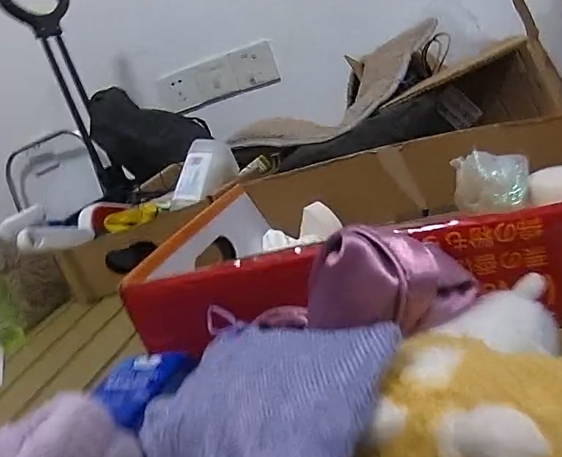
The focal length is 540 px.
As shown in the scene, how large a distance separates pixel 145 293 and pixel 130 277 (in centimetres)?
2.4

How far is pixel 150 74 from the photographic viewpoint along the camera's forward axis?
114.2 centimetres

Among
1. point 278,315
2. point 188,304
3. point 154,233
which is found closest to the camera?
point 278,315

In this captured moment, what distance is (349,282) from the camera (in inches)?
7.90

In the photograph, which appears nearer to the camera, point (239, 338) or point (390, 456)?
point (390, 456)

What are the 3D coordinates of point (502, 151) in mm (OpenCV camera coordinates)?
(187, -72, 436)

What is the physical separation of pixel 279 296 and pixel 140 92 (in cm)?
99.6

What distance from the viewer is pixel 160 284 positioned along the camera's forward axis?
304 mm

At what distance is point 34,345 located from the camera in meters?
0.520

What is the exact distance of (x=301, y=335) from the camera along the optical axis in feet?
0.668

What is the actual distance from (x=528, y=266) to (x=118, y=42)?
1.105 metres

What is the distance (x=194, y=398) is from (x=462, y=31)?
0.876 metres

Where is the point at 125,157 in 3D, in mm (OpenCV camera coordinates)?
(-276, -135, 948)

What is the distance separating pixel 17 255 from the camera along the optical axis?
0.583 m

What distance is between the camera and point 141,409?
0.264m

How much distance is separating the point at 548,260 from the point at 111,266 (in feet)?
1.478

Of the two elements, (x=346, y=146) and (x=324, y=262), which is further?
(x=346, y=146)

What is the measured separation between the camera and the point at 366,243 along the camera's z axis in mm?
201

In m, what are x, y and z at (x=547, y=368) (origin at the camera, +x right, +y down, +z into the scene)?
(0.078, 0.038, 0.141)

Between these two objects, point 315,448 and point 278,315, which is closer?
point 315,448

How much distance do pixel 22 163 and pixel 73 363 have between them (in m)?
1.037

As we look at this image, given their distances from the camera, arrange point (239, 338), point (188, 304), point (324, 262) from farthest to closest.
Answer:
point (188, 304)
point (239, 338)
point (324, 262)

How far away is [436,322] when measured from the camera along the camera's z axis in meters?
0.206
